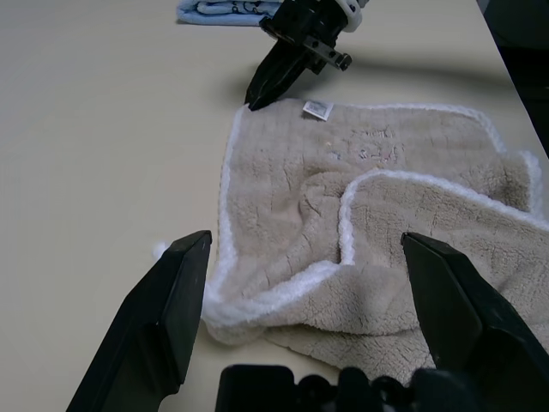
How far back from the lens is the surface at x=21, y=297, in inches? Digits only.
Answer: 8.3
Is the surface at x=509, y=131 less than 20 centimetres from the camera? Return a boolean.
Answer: false
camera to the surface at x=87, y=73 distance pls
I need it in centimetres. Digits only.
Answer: 39.4
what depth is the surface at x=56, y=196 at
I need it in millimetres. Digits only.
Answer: 266
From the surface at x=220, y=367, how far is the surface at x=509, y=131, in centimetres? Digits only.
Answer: 33.0
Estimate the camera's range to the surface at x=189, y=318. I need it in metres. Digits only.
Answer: 0.094
